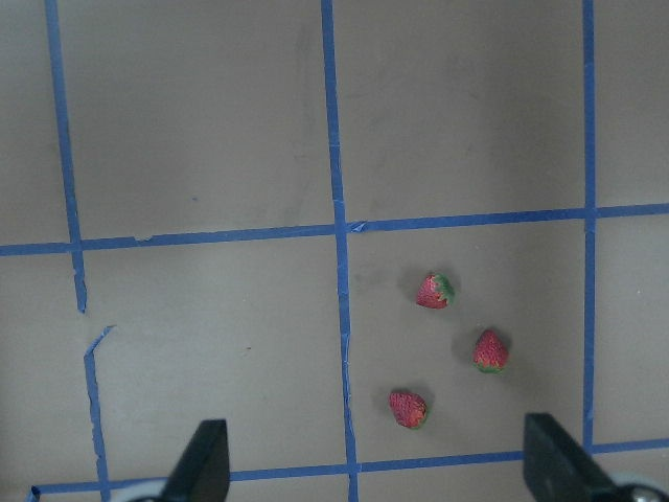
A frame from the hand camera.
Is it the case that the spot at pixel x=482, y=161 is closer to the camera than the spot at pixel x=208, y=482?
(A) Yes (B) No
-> B
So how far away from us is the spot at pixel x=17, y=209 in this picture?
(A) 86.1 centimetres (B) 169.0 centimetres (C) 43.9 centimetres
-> C
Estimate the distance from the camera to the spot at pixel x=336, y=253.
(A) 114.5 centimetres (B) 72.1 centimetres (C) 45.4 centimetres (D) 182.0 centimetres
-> C
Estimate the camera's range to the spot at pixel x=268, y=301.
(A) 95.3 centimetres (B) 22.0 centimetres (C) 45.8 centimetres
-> C
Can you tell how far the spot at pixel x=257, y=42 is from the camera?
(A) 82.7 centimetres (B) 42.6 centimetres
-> B
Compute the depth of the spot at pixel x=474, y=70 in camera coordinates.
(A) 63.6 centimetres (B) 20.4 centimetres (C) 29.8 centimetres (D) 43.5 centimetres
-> D
